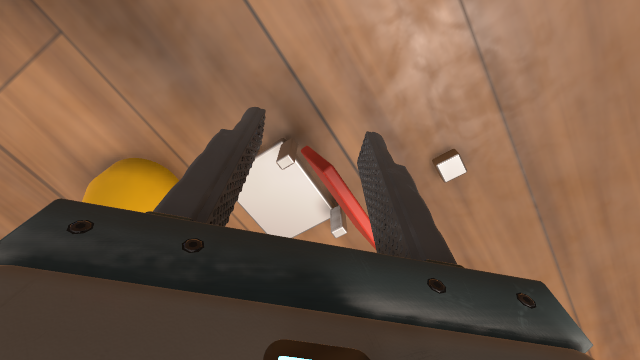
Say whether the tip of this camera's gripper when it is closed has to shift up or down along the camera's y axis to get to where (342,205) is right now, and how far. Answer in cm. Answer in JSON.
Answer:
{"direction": "down", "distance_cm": 4.8}

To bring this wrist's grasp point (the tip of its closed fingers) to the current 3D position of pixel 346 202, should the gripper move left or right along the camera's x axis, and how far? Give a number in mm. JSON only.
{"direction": "right", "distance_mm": 22}

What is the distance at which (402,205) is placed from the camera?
128 millimetres

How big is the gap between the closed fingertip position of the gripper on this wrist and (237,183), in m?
0.083

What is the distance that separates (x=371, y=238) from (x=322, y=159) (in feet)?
0.214

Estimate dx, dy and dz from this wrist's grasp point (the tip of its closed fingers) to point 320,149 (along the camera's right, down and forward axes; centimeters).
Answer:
(0.5, -0.1, 9.8)

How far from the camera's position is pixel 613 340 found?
1.461ft

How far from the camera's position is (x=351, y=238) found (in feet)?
1.174

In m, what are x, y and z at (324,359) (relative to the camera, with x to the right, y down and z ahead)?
(0.001, 0.030, 0.053)

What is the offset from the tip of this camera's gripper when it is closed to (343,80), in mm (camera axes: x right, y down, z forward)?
(25, -58, 66)

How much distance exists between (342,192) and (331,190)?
0.112 feet

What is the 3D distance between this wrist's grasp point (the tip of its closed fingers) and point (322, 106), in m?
0.087

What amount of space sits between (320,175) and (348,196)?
3.5 centimetres

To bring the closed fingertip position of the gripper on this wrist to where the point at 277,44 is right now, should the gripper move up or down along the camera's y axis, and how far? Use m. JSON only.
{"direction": "up", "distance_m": 0.084}

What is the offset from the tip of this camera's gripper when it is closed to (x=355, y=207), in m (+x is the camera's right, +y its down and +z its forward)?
(0.028, 0.046, 0.001)

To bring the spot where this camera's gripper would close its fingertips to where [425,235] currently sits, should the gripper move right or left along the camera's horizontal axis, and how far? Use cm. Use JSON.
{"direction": "right", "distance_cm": 4.2}

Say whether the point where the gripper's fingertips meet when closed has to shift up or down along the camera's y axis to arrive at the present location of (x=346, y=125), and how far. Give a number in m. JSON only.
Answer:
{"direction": "up", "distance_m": 0.023}

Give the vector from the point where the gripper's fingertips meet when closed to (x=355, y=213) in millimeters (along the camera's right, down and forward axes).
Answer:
(28, 51, 2)

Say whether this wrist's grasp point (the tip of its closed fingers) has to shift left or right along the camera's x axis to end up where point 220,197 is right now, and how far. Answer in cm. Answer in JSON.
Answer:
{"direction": "left", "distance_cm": 3.0}

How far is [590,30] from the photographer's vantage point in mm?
252
